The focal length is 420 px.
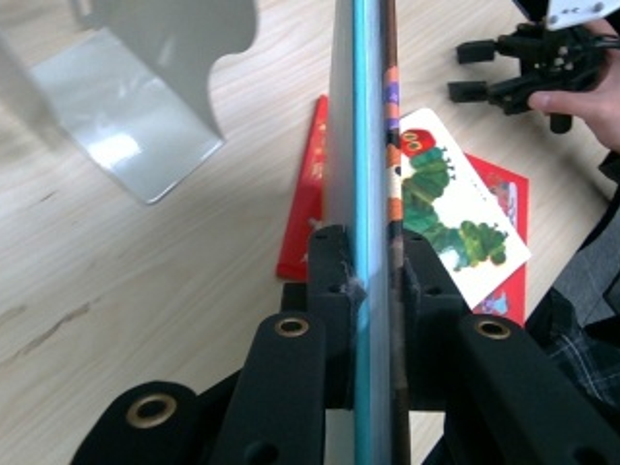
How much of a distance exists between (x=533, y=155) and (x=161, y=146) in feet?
1.31

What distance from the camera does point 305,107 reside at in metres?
0.40

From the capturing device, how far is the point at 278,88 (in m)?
0.39

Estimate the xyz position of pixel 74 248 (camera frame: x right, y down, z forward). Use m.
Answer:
(-0.166, 0.012, 0.304)

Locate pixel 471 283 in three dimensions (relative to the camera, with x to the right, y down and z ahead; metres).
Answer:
(0.144, 0.046, 0.369)

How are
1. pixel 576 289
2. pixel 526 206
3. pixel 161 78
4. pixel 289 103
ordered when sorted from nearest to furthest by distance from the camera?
pixel 161 78 → pixel 289 103 → pixel 526 206 → pixel 576 289

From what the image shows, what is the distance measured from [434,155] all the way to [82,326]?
0.33 m

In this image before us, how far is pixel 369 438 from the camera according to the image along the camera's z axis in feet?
0.24

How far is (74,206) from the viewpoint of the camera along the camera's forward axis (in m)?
0.31

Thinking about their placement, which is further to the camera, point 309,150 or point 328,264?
point 309,150

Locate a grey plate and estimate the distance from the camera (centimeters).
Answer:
(150, 88), 35.2 centimeters

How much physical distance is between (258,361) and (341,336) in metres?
0.02

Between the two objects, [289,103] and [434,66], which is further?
[434,66]

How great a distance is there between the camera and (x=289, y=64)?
40.4 centimetres

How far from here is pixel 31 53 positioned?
1.087ft

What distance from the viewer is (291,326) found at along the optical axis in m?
0.07

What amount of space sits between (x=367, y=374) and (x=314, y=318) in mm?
16

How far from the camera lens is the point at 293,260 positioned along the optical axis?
34.1 cm
